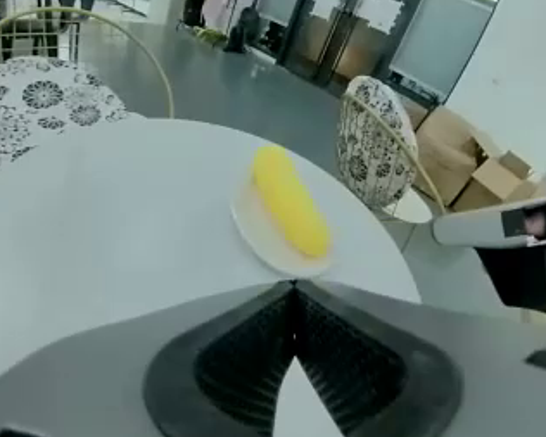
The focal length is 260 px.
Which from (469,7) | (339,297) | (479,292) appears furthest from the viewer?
(469,7)

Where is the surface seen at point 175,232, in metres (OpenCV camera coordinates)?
(-0.100, 0.016, 0.266)

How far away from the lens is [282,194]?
297mm

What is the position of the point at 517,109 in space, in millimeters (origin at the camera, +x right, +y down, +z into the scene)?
(2672, -1030, 1993)

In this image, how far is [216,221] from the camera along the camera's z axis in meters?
0.29

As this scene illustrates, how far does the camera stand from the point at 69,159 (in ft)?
0.88

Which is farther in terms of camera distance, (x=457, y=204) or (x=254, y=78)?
(x=254, y=78)

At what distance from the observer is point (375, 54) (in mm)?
2903

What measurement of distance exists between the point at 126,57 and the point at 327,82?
2.74 m

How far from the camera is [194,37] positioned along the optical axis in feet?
11.60

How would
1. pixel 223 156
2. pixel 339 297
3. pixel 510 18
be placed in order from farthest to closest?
pixel 510 18 > pixel 223 156 > pixel 339 297

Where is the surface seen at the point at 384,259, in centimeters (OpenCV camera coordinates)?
(14.6, 5.9, 33.5)

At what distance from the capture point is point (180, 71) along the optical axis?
2448 millimetres

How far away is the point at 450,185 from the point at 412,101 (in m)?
1.38

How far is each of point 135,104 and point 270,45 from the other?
2986 millimetres

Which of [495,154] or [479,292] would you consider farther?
[495,154]

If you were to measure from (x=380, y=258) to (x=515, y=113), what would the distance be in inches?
126.25

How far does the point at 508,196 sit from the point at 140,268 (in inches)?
94.09

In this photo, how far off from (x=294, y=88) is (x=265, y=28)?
1.65 metres

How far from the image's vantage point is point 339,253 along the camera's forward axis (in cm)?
32.3

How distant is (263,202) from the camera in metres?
0.31

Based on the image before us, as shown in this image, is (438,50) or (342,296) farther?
(438,50)

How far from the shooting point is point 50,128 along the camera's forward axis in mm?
492
